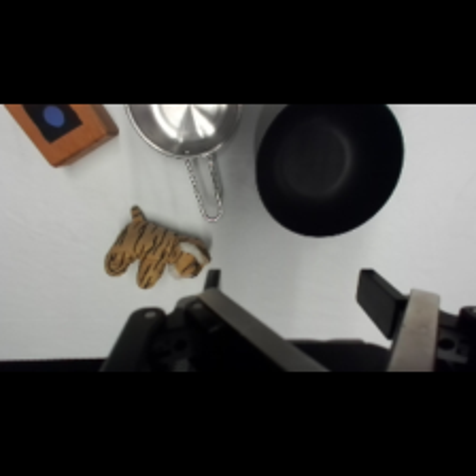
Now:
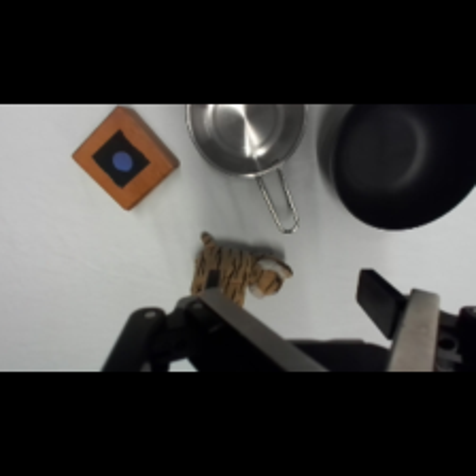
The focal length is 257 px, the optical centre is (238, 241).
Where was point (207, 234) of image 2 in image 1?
[137, 209]
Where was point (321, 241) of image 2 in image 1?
[248, 236]
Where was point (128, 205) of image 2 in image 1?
[55, 162]
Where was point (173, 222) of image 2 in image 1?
[104, 189]
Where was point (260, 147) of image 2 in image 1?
[199, 134]
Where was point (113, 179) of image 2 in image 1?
[42, 132]
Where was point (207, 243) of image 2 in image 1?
[134, 216]
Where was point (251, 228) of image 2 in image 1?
[182, 211]
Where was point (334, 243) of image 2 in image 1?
[259, 240]
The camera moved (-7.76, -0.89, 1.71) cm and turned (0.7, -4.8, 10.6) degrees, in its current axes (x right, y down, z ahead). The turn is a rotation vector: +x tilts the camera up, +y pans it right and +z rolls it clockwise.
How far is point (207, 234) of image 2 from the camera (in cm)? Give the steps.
Match in image 1: (137, 209)
Lens distortion: small
Without the rotation = (137, 209) rotated by (-0.7, 4.8, -10.6) degrees = (157, 230)
Parallax in x = 157 - 207 = -50 px
Pixels from centre = 157 - 238 = -81 px
Depth = (focal length · move right - pixels from centre · move ahead) / parallax = (257 · (-7.76) - (-81) · 1.71) / (-50) = (-1994.32 - (-138.51)) / (-50) = -1855.81 / (-50) = 37.1 cm
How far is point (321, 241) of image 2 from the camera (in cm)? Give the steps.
Match in image 1: (248, 236)
Lens distortion: small
Without the rotation = (248, 236) rotated by (-0.7, 4.8, -10.6) degrees = (269, 235)
Parallax in x = 269 - 321 = -52 px
Pixels from centre = 269 - 238 = 31 px
Depth = (focal length · move right - pixels from centre · move ahead) / parallax = (257 · (-7.76) - 31 · 1.71) / (-52) = (-1994.32 - 53.01) / (-52) = -2047.33 / (-52) = 39.4 cm
